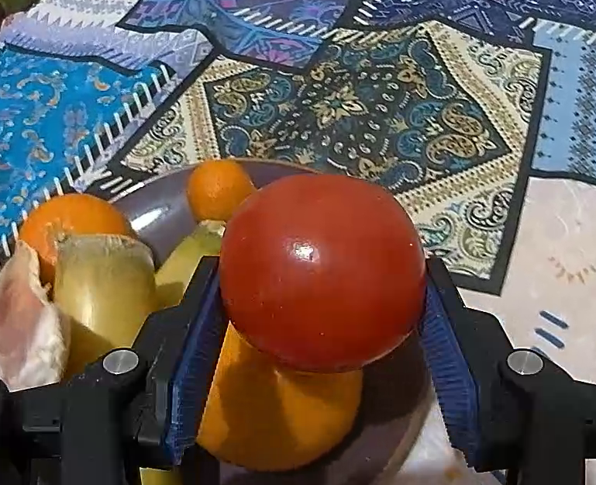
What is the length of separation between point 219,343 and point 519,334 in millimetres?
130

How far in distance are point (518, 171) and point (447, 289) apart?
0.163 meters

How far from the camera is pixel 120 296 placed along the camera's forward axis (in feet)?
0.481

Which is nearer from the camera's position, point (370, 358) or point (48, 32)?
point (370, 358)

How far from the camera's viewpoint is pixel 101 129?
28.6cm

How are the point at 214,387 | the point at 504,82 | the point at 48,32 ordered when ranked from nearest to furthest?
1. the point at 214,387
2. the point at 504,82
3. the point at 48,32

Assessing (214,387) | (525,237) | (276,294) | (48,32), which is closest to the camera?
(276,294)

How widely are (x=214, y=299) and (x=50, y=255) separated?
0.396 feet

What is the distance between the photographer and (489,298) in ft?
0.639

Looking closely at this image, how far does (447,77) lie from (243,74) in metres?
0.143

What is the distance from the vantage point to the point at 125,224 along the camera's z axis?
0.212m

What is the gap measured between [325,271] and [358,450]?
0.092m

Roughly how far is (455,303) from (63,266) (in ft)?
0.405

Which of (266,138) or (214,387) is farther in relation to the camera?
(266,138)

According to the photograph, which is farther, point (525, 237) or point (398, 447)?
point (525, 237)

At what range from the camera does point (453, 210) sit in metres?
0.227

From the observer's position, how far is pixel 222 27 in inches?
13.33

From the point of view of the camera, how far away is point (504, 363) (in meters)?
0.079

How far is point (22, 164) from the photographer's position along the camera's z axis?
294 millimetres

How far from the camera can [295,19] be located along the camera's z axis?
34.5 centimetres

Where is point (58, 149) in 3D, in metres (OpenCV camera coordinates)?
(-0.170, -0.059, 0.305)

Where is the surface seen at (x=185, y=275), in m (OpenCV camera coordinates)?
(-0.046, 0.014, 0.193)

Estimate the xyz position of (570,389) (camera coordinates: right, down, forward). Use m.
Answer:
(0.045, 0.027, 0.069)
